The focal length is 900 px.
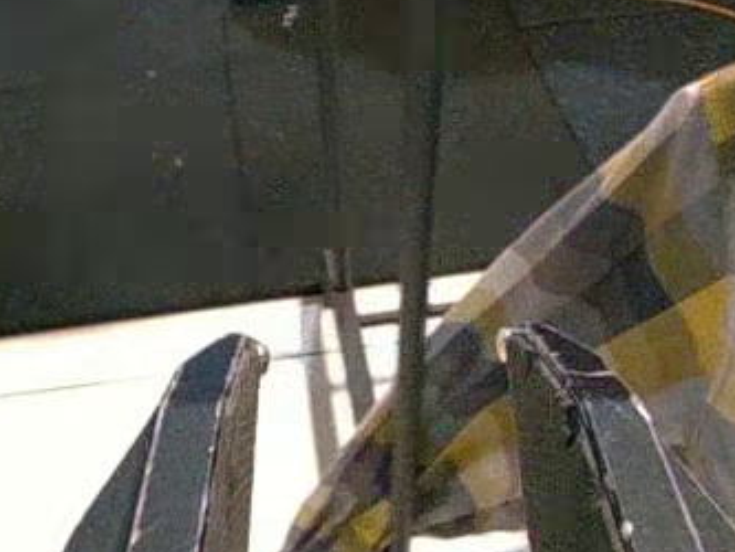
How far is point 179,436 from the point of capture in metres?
0.085

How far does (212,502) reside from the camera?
80 mm

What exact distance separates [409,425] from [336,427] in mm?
396

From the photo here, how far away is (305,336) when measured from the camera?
101.0cm

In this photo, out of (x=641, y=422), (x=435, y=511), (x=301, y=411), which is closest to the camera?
(x=641, y=422)

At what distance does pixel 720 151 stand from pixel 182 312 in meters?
0.769

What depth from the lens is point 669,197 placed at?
1.257ft

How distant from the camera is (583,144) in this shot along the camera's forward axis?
1.235 metres

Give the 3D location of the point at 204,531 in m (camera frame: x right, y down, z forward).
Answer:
(-0.014, 0.021, 0.076)

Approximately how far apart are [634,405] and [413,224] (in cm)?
33.7

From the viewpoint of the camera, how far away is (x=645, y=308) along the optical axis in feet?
1.386

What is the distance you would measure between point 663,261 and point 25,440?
2.369ft

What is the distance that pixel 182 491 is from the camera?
7.9cm

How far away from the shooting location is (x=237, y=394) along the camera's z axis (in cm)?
9.5

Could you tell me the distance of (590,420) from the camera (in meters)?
0.087

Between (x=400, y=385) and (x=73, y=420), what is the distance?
52.4 cm

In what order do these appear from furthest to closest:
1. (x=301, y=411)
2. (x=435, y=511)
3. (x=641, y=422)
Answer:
(x=301, y=411) > (x=435, y=511) > (x=641, y=422)

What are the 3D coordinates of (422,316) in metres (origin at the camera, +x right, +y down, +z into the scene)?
(0.029, 0.022, 0.477)

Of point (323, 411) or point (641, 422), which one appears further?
point (323, 411)

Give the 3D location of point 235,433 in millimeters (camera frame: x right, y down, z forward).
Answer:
(-13, 16, 92)

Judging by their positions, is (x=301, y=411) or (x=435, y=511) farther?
(x=301, y=411)

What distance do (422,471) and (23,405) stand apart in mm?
520
